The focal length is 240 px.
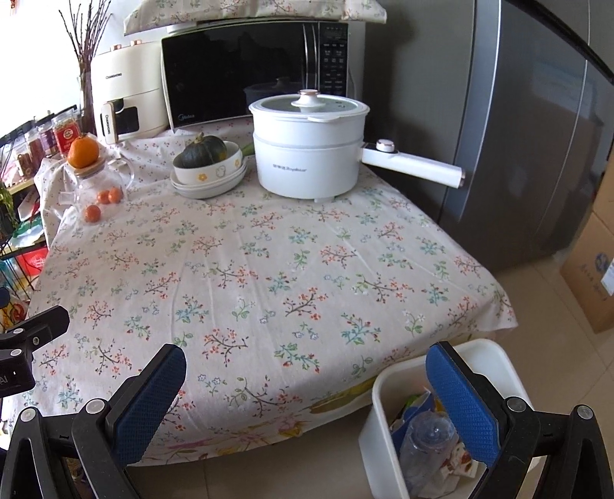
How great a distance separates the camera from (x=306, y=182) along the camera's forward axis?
501 millimetres

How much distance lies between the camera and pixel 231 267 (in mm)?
401

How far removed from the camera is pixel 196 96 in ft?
1.77

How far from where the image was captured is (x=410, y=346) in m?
0.30

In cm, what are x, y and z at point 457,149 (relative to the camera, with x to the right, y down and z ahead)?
(33.6, -24.3, 50.7)

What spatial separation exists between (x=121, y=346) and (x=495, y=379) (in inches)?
21.53

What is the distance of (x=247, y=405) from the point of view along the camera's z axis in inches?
9.84

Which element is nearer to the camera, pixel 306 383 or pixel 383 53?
pixel 306 383

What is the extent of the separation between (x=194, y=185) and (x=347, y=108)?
1.157 feet

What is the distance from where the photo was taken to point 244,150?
1.917 feet

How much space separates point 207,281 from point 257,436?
0.762 ft

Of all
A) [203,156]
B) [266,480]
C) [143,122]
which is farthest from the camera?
[143,122]

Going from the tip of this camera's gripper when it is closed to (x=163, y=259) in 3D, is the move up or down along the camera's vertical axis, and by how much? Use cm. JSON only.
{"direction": "up", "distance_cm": 3.3}

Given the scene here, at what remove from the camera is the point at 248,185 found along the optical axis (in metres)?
0.59

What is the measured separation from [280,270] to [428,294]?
21.7 centimetres

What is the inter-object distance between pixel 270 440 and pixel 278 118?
51.8 centimetres

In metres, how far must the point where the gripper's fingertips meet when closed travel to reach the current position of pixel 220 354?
0.21

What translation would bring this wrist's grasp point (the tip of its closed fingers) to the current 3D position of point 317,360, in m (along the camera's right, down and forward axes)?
(0.009, 0.078, 0.156)

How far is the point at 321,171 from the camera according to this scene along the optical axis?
485 mm

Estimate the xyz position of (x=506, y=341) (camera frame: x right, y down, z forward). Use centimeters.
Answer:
(54.8, 23.2, 57.4)

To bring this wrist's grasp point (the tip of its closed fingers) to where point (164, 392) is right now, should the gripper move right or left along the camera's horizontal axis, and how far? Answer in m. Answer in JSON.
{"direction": "left", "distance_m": 0.052}

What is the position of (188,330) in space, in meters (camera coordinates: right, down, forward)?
(-0.154, 0.093, 0.313)

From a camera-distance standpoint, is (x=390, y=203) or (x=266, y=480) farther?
(x=390, y=203)

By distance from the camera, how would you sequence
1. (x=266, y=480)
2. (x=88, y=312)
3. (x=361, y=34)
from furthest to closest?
(x=361, y=34) > (x=266, y=480) > (x=88, y=312)

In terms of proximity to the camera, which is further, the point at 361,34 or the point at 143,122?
the point at 361,34

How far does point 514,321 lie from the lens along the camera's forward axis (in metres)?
0.36

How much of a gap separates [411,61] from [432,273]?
0.57 m
